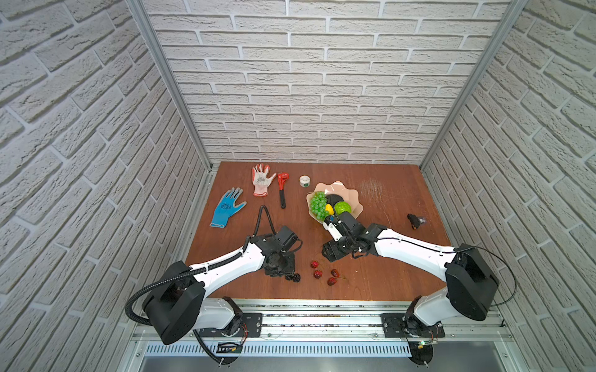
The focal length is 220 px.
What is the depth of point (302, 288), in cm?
83.4
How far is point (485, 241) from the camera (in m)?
0.850
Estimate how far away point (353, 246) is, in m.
0.650
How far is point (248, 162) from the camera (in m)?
1.253
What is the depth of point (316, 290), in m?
0.835
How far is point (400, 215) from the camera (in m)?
1.049
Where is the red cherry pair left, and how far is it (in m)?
(314, 264), 0.873 m
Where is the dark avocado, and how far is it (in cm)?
(333, 199), 103.1 cm
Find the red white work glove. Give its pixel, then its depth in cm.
(261, 179), 116.1 cm
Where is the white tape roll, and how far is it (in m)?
(305, 180), 1.149 m
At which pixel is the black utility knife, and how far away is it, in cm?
(415, 221), 101.5 cm
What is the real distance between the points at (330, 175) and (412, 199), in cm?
42.3
